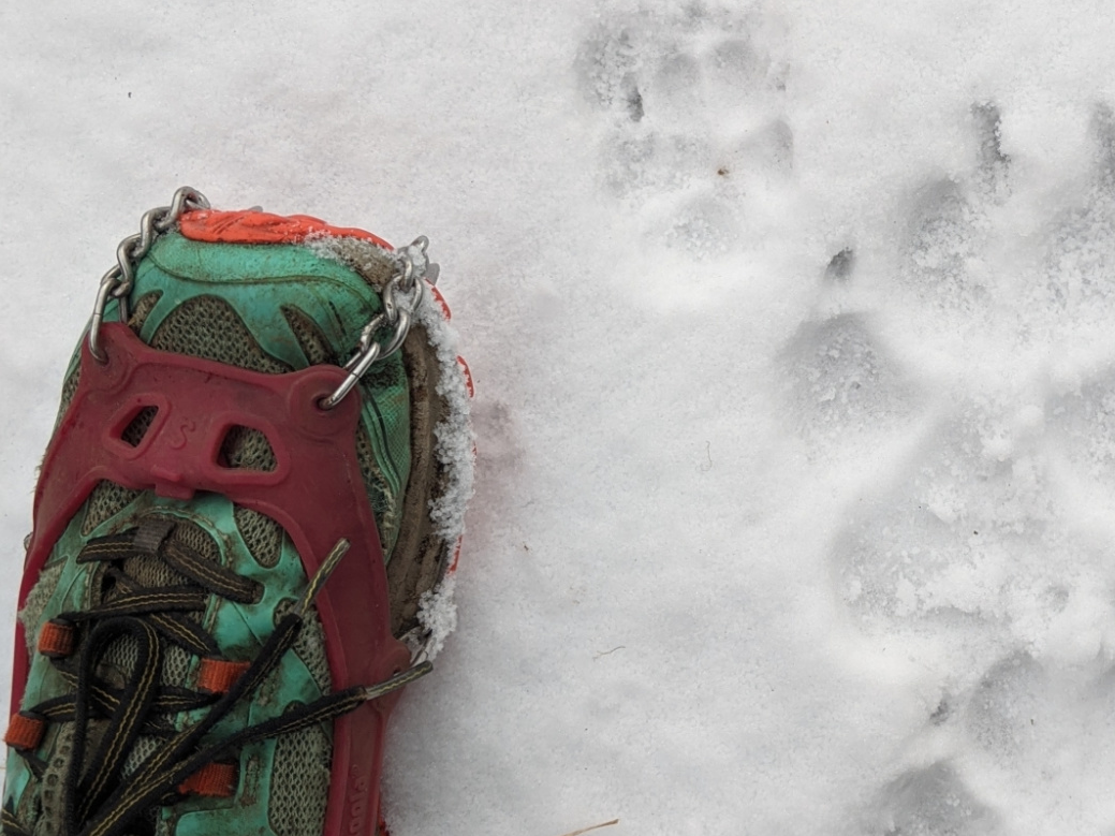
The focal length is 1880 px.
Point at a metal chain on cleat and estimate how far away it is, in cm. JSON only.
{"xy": [133, 254], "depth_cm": 49.0}
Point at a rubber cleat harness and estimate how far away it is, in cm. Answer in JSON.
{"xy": [353, 700], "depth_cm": 48.4}
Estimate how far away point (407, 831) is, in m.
0.516
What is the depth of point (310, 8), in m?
0.519
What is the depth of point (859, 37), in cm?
50.8
